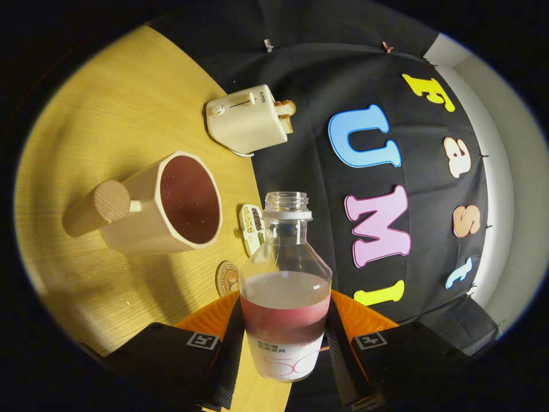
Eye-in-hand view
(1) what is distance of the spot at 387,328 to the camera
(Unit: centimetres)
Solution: 6.6
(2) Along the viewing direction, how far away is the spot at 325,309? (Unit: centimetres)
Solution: 9.9
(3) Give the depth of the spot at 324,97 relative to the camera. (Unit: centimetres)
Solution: 70.1
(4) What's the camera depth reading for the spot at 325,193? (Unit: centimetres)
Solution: 72.3
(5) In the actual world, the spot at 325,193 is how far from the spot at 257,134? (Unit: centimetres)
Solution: 41.5
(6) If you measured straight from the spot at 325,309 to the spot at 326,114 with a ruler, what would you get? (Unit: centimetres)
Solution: 83.0
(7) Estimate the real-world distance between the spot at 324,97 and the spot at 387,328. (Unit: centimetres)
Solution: 92.2
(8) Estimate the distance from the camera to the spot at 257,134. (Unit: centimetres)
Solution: 41.4
